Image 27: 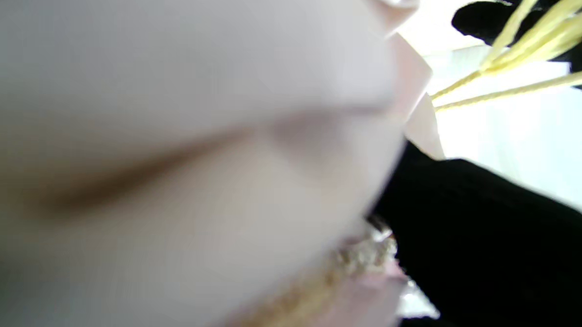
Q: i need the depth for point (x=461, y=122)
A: approx. 54.1 cm
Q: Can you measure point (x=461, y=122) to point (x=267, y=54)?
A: approx. 57.4 cm
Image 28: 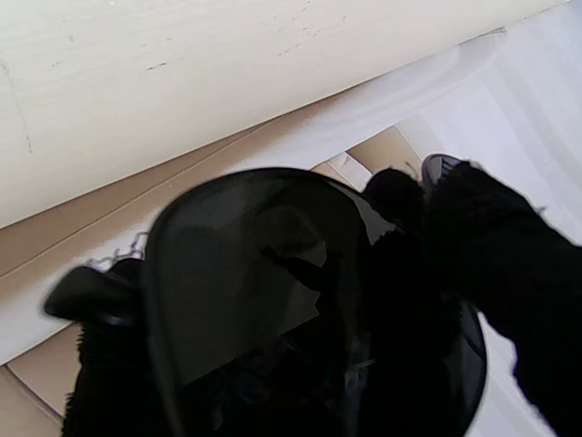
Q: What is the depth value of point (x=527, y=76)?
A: approx. 63.3 cm
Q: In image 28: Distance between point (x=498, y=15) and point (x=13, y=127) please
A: approx. 62.2 cm
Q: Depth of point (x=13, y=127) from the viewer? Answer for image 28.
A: approx. 26.4 cm
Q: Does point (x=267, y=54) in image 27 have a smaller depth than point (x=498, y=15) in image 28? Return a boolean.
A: true
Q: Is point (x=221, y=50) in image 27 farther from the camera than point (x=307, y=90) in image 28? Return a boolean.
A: false
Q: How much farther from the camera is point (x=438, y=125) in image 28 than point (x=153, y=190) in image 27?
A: 52.0 cm
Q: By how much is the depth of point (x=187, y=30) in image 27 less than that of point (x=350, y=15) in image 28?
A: 27.8 cm
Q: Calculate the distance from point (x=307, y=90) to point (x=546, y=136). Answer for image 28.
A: approx. 42.2 cm
